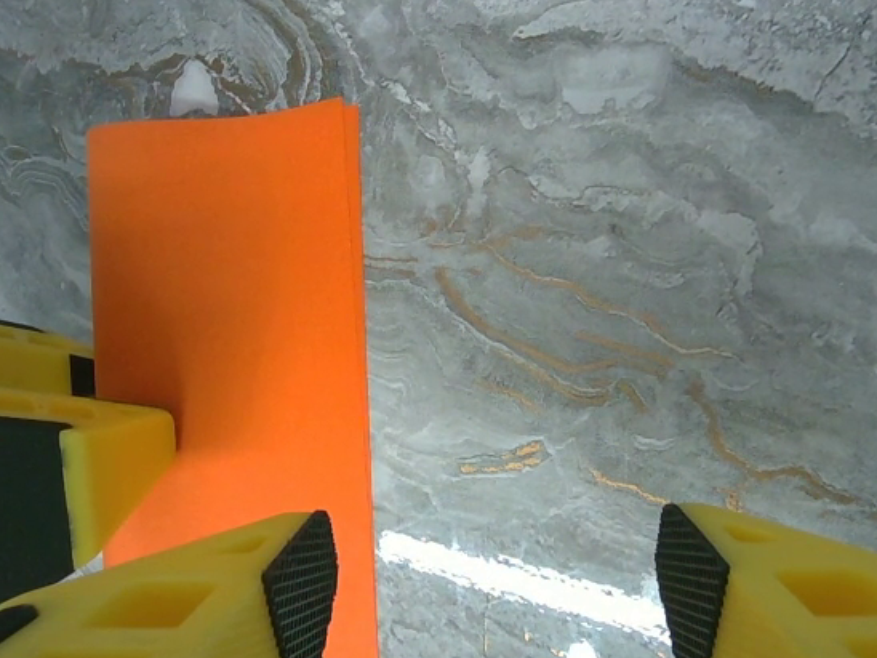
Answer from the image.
**Does the orange paper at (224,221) lie on the left-hand or right-hand side of the gripper?**
Left.

**Advance the TCP 3 inches along its approach direction: would it remain short of the orange paper?**
Yep.

**In the tool frame, what's the up-or-down component of the offset to the orange paper from the tool axis? In inches, please.**
Up by 0.6 inches.

